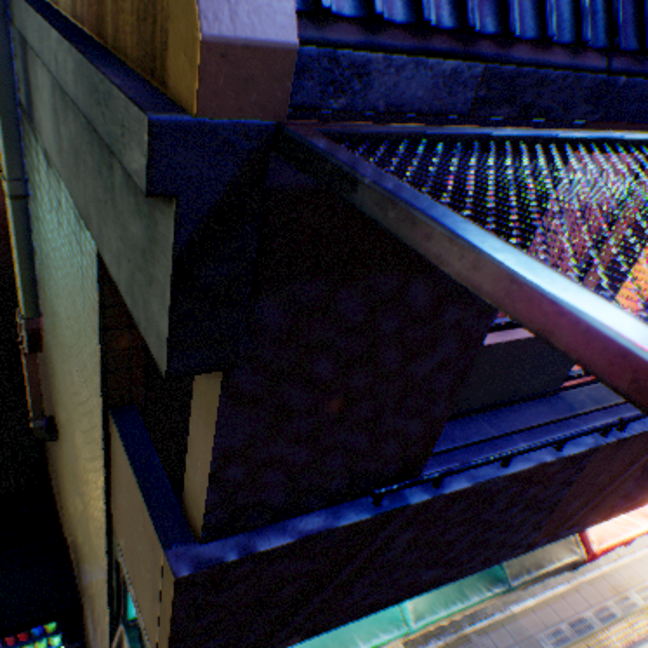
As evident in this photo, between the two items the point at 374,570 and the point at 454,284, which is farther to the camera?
the point at 374,570

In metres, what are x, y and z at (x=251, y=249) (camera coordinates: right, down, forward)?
(-0.22, -0.21, 1.60)

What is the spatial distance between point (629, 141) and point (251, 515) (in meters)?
2.06

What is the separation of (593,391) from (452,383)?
14.2 feet

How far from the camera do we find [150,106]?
135 centimetres

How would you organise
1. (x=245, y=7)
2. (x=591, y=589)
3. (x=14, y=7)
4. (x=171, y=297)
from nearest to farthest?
1. (x=245, y=7)
2. (x=171, y=297)
3. (x=14, y=7)
4. (x=591, y=589)

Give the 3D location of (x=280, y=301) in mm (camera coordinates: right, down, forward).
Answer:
(-160, -69, 1901)

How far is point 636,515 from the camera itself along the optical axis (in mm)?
7331

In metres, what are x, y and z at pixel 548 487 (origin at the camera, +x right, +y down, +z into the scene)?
(1.43, 1.09, 3.80)

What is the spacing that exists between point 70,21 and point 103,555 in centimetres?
344

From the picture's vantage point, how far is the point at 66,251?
11.0 ft

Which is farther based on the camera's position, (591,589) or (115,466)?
(591,589)

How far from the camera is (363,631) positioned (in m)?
5.05

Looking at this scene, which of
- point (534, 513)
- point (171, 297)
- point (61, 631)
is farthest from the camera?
point (61, 631)

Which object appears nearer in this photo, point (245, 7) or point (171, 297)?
point (245, 7)

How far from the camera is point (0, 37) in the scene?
3244mm

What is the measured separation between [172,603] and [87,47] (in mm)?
2265

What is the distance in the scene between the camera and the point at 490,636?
836 cm

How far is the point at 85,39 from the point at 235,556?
2.19 m

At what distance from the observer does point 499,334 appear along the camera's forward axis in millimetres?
5202

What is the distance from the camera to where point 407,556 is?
11.0 ft

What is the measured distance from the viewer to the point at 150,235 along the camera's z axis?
5.33ft

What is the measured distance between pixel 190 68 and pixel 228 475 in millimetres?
1551
